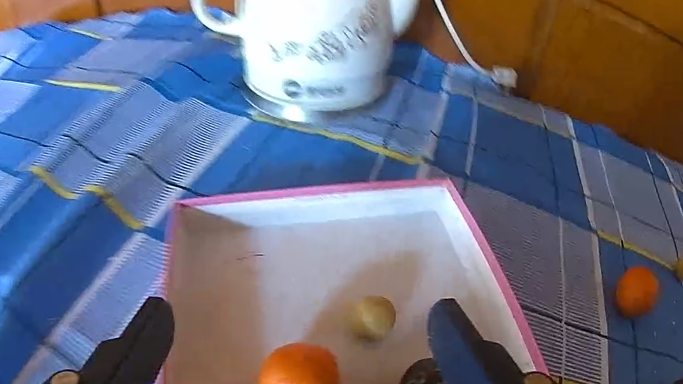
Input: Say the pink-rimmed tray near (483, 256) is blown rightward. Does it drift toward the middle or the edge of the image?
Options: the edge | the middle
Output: the edge
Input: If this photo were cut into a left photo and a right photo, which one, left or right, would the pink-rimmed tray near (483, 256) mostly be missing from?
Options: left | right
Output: left
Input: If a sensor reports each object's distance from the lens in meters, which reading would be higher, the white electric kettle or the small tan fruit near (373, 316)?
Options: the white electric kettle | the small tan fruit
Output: the white electric kettle
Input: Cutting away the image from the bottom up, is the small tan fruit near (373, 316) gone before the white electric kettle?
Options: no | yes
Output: yes
